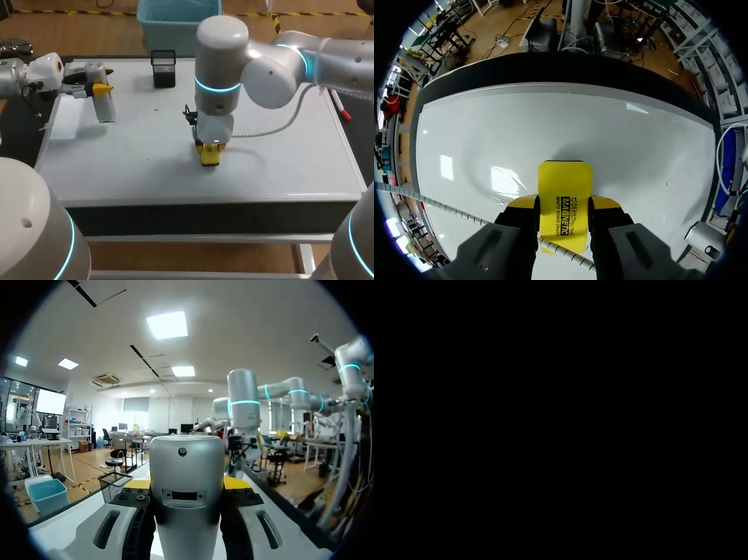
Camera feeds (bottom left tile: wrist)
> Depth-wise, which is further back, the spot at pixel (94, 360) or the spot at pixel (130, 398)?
the spot at pixel (130, 398)
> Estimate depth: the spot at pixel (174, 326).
1.50 m
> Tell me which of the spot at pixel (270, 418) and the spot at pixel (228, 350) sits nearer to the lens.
the spot at pixel (228, 350)
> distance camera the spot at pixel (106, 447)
4.38 m
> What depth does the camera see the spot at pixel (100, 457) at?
2.92 m
